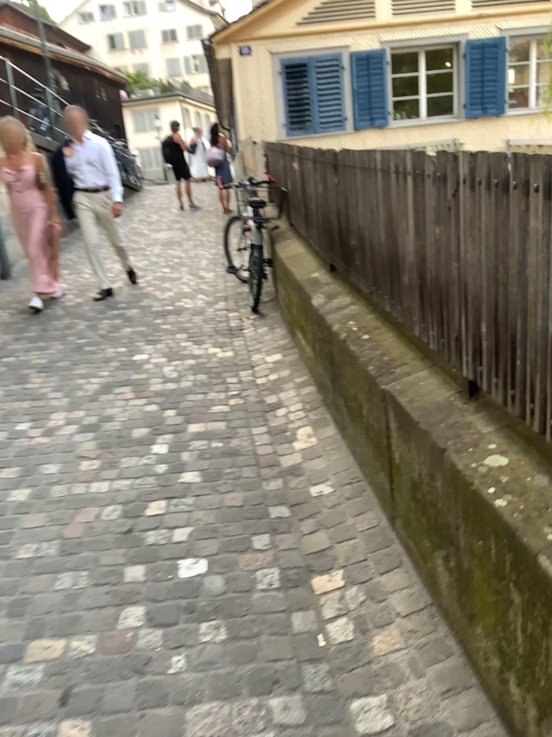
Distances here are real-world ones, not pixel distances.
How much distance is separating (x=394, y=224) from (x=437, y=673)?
1362 mm

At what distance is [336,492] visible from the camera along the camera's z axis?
2484 mm

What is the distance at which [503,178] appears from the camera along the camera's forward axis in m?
1.29

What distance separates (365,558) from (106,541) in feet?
3.17

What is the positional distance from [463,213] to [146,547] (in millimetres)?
1596

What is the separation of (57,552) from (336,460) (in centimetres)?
118

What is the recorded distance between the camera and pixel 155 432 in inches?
125

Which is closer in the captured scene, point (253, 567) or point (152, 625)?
point (152, 625)

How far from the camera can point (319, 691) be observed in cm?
166

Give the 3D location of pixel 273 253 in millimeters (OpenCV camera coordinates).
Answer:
(-29, -830, 4559)

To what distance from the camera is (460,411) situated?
1706 millimetres

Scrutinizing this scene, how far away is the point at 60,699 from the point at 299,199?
11.0 feet

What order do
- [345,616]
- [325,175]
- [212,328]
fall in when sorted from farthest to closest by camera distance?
[212,328] > [325,175] > [345,616]

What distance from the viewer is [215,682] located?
171cm

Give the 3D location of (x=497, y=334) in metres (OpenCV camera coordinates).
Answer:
(0.52, -0.08, 1.45)

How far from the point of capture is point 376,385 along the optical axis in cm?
208

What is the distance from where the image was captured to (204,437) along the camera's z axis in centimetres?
309

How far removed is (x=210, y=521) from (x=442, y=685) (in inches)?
43.3

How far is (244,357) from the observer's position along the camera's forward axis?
4.11m

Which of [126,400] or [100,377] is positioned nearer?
[126,400]

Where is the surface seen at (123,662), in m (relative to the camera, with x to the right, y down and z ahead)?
(-0.44, 0.85, 1.79)

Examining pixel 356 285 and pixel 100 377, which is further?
pixel 100 377

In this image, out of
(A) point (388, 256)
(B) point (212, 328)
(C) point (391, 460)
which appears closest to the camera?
(C) point (391, 460)
